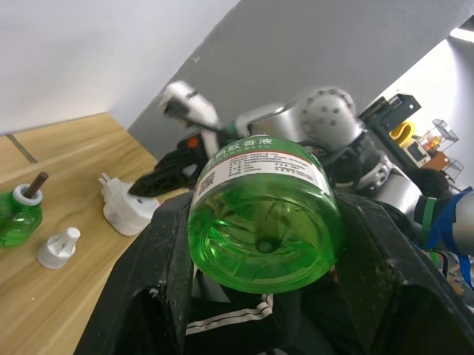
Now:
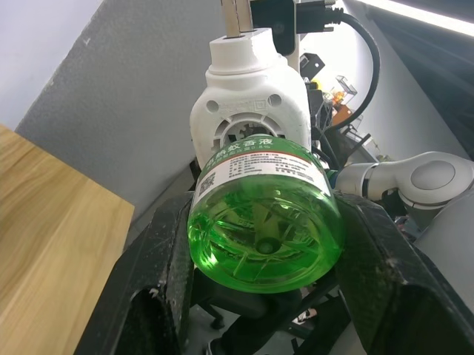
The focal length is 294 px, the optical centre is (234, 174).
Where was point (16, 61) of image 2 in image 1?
[140, 69]
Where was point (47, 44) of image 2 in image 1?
[166, 57]
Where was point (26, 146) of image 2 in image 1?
[133, 144]
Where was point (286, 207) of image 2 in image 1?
moved
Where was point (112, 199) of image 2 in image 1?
hidden
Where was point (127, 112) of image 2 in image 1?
hidden
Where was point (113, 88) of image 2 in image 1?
[212, 103]
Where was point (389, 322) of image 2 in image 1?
on the gripper
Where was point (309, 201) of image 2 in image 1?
on the gripper
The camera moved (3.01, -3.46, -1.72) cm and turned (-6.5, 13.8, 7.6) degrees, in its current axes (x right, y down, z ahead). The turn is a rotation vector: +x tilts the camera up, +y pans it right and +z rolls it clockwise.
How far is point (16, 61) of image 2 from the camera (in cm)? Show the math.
In image 1: (140, 69)
Lens distortion: small
Corrected for the turn = (140, 69) rotated by (6.5, -13.8, -7.6) degrees = (27, 34)
Disparity in y = 34 - 61 = -27 px
Pixels from centre = 34 - 174 = -140 px
Depth = (focal length * move down - pixels from centre * move ahead) / disparity = (294 * (-3.46) - (-140) * (-1.72)) / (-27) = (-1017.24 - 240.8) / (-27) = -1258.04 / (-27) = 46.6 cm
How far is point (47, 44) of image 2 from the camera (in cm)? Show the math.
In image 1: (166, 57)
Lens distortion: small
Corrected for the turn = (166, 57) rotated by (6.5, -13.8, -7.6) degrees = (58, 19)
Disparity in y = 19 - 44 = -25 px
Pixels from centre = 19 - 174 = -155 px
Depth = (focal length * move down - pixels from centre * move ahead) / disparity = (294 * (-3.46) - (-155) * (-1.72)) / (-25) = (-1017.24 - 266.6) / (-25) = -1283.84 / (-25) = 51.4 cm
